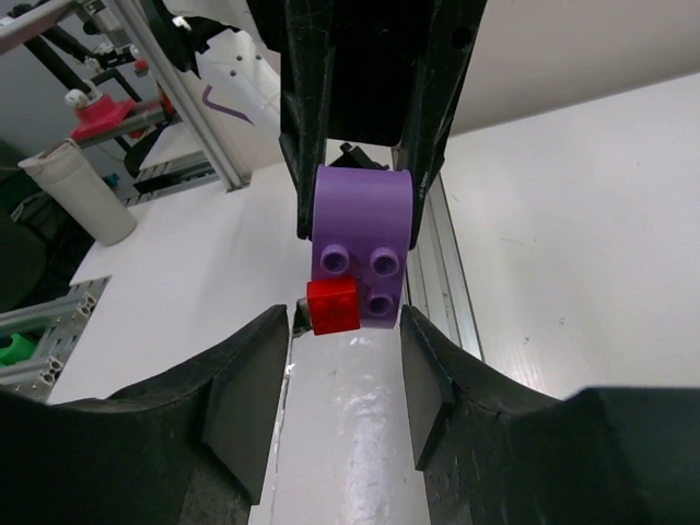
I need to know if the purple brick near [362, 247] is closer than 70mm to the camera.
no
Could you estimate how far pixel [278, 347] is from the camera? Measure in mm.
134mm
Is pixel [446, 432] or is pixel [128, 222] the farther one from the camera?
pixel [128, 222]
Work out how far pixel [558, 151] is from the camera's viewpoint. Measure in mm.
612mm
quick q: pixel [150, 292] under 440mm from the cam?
no
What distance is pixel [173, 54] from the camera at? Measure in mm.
480mm
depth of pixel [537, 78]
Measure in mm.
701mm
